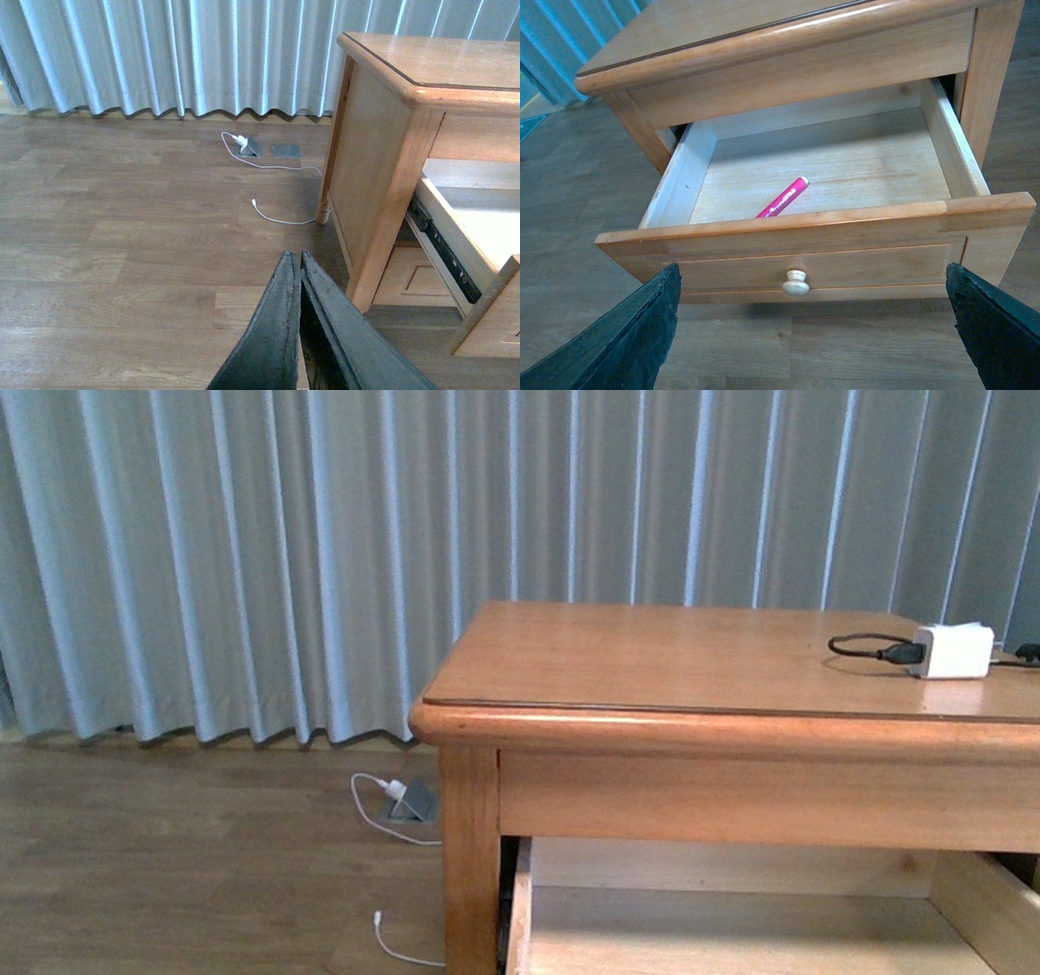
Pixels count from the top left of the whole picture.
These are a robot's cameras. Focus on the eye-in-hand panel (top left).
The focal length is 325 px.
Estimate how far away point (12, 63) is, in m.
1.49
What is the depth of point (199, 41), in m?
1.49
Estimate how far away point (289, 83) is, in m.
1.62
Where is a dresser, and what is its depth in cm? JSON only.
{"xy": [382, 162], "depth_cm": 48.0}
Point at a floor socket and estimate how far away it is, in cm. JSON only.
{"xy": [286, 149], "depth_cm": 145.2}
